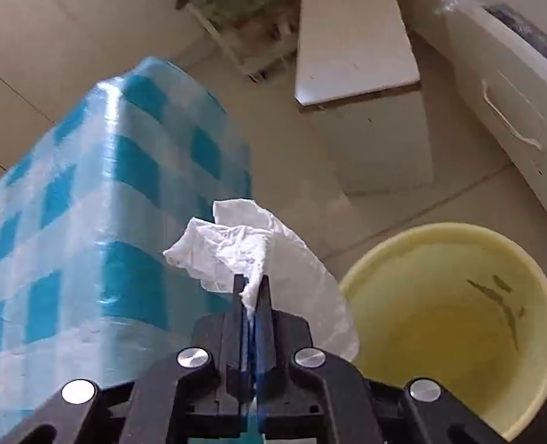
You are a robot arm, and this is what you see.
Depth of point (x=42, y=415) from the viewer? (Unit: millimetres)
It's 54 millimetres away.
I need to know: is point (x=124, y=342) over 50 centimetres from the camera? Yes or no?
No
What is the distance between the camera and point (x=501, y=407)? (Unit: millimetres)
That's 281 millimetres.
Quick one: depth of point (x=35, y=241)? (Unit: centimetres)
I'd estimate 29.2 centimetres.
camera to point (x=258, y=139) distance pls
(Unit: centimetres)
It's 83.4 centimetres away.
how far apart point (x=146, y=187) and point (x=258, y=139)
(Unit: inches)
About 22.4 inches.
